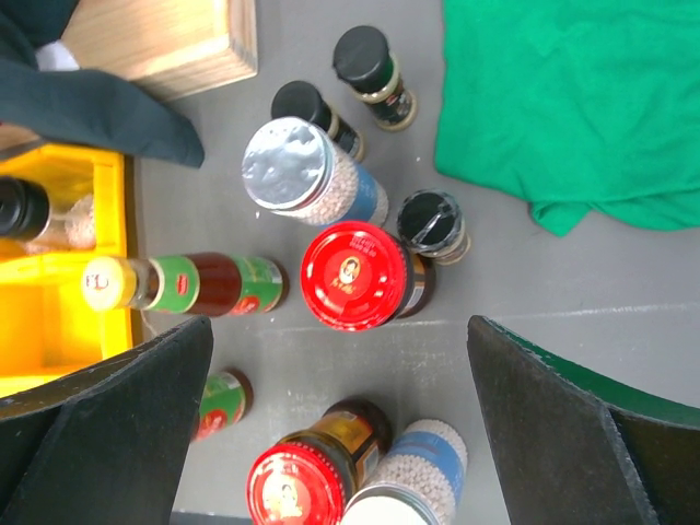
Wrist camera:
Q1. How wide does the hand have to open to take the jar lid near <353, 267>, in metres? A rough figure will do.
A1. approximately 0.07 m

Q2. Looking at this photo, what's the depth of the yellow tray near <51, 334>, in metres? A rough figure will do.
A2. approximately 0.52 m

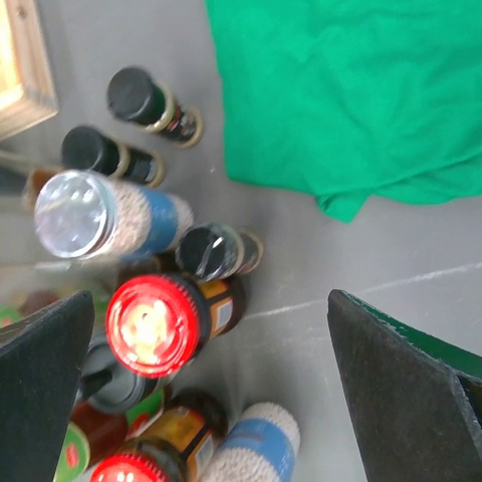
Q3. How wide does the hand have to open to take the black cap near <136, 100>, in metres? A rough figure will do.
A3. approximately 0.04 m

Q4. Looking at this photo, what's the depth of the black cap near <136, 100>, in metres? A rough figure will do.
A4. approximately 0.29 m

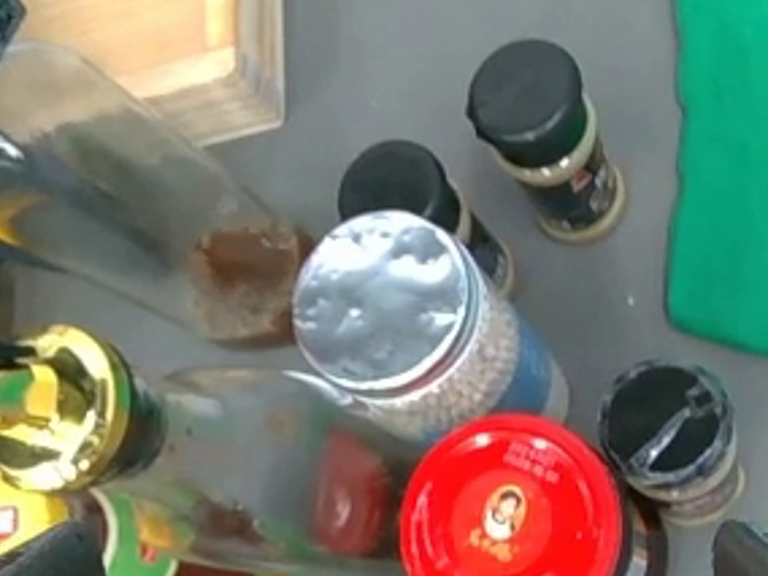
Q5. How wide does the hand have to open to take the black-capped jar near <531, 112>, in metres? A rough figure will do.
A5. approximately 0.04 m

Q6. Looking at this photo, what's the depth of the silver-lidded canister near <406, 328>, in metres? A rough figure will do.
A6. approximately 0.31 m

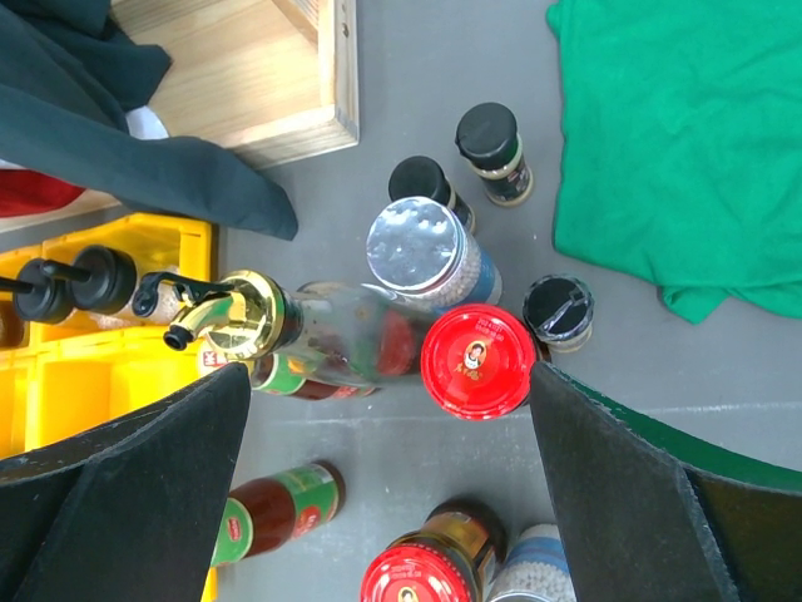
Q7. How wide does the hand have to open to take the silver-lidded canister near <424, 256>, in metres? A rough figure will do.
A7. approximately 0.05 m

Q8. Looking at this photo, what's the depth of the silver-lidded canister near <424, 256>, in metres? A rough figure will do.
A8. approximately 0.28 m

